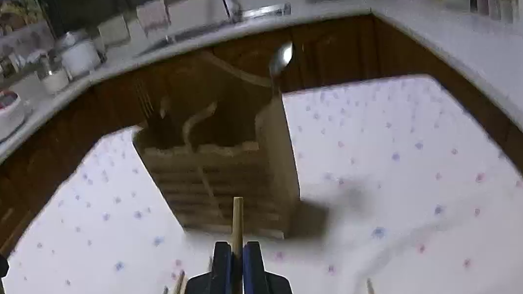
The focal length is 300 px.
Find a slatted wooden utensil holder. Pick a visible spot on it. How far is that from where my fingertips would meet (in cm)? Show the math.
Where the fingertips would meet: pixel (235, 256), depth ~ 12.9 cm
Slatted wooden utensil holder: pixel (230, 155), depth ~ 26.4 cm
Forward = object depth - fingertip depth = 26.4 - 12.9 = 13.5 cm
Right of the fingertips ~ -0.3 cm
Down from the fingertips ~ -5.1 cm
Distance = sqrt(forward**2 + right**2 + down**2) = sqrt(13.5**2 + (-0.3)**2 + (-5.1)**2) = 14.4 cm
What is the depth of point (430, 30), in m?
0.580
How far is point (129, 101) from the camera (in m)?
1.474
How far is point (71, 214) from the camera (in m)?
0.476
